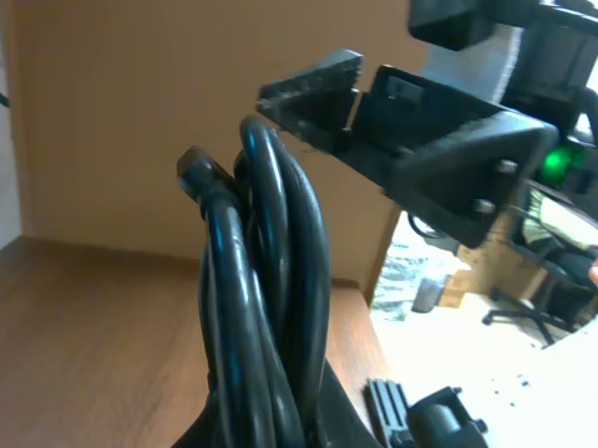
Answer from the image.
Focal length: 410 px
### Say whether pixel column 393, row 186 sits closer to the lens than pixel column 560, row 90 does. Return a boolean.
True

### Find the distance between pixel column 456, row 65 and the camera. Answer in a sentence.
The camera is 235 millimetres from pixel column 456, row 65.

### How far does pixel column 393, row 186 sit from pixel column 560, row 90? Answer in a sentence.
They're about 195 millimetres apart.

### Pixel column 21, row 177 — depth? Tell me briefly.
869 millimetres, roughly.

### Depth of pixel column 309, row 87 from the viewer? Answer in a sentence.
Pixel column 309, row 87 sits about 237 millimetres away.

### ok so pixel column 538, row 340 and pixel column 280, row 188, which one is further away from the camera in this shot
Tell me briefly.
Farther: pixel column 538, row 340

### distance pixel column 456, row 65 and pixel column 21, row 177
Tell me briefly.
Best guess: 946 millimetres.

